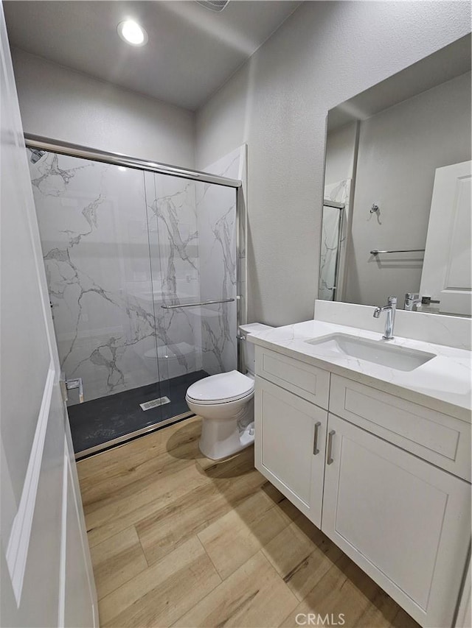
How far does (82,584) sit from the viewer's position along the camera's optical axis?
2.18 ft

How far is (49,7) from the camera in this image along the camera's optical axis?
58.2 inches

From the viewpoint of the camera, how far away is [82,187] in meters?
2.11

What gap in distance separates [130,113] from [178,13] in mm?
876

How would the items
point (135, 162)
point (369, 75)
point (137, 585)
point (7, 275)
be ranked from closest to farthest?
1. point (7, 275)
2. point (137, 585)
3. point (369, 75)
4. point (135, 162)

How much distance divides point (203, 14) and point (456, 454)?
2365 millimetres

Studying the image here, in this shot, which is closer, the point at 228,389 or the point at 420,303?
the point at 420,303

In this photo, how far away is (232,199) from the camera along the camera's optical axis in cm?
217

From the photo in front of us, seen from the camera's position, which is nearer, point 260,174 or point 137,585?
point 137,585

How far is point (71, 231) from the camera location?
2127mm

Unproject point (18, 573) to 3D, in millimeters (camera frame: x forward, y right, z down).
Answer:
(254, -206, 245)

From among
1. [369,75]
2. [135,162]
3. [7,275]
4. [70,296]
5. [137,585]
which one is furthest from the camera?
[70,296]

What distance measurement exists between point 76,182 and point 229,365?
1940 millimetres

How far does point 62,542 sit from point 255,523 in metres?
1.09

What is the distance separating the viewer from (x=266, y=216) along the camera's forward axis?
1.90 meters

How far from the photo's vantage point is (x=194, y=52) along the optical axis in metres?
1.79

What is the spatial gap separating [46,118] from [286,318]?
7.29ft

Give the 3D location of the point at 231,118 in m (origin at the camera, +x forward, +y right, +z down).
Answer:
(2.08, -0.03, -1.52)

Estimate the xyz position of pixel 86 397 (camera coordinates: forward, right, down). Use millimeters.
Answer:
(2316, -1287, 718)

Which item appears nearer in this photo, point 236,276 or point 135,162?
point 135,162

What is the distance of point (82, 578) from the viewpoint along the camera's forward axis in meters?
0.66

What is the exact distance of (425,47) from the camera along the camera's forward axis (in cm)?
107

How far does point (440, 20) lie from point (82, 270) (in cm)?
247
